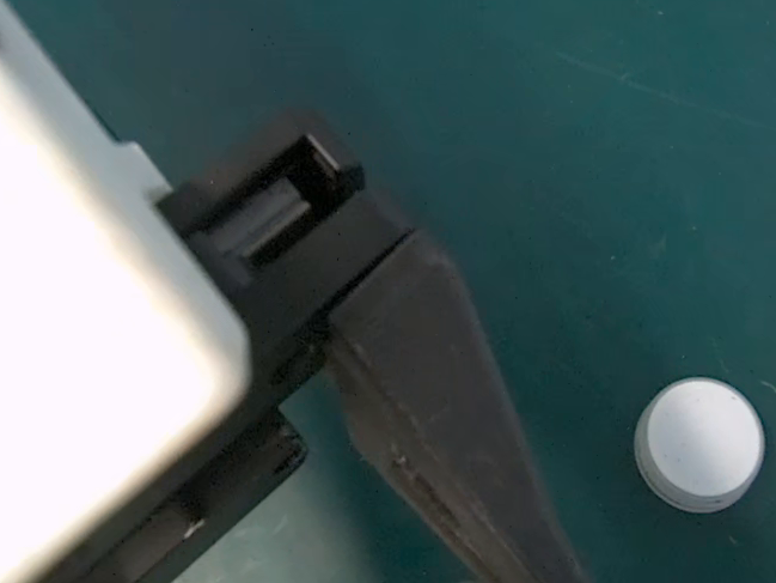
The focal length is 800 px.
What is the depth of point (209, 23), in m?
0.337
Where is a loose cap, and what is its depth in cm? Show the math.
Pixel: (700, 444)
Opposite edges: (653, 491), (745, 399)
Size in the image = √((745 - 653)² + (491 - 399)²) = 130 px
Real size ≈ 4.3 cm
Distance from the camera = focal length · real size / size in the image = 800 · 4.3 / 130 = 26.5 cm
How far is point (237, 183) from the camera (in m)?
0.120
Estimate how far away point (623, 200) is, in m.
0.307
